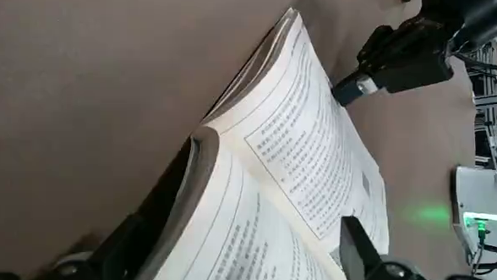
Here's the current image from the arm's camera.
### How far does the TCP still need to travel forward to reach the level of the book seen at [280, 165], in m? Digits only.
0.077

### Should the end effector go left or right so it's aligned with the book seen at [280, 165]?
right

